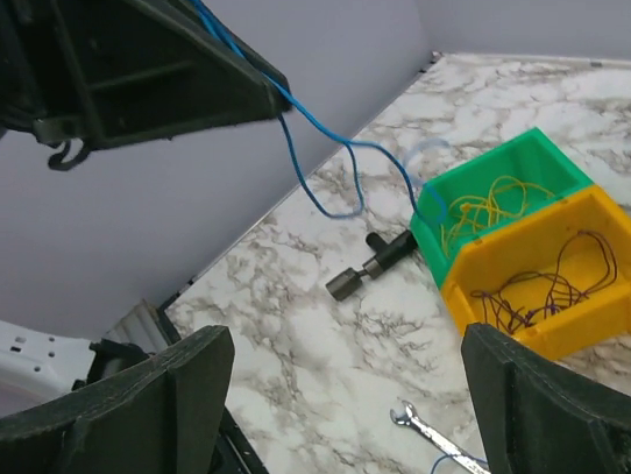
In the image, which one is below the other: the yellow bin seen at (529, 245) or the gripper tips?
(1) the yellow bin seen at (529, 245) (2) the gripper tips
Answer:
2
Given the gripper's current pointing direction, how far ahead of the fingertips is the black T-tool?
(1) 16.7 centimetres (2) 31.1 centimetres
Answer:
2
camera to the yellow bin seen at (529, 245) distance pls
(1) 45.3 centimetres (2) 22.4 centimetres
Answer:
1
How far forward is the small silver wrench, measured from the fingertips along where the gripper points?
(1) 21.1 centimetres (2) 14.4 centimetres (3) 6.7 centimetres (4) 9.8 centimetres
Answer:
4
